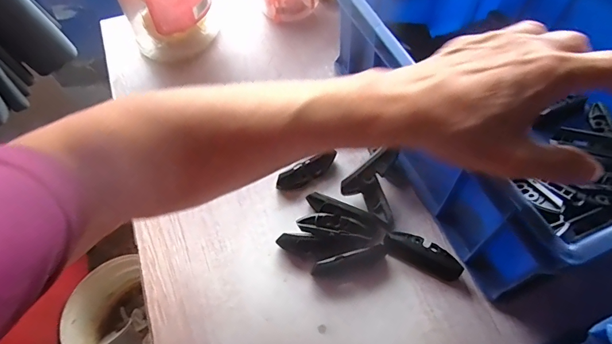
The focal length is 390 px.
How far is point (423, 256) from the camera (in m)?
0.35
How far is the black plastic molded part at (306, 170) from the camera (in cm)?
40.3
